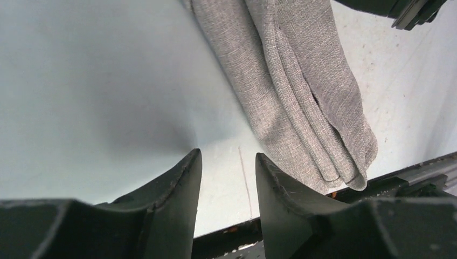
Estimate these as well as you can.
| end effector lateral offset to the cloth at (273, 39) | 2.9 cm to the right |
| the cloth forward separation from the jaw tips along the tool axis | 5.5 cm |
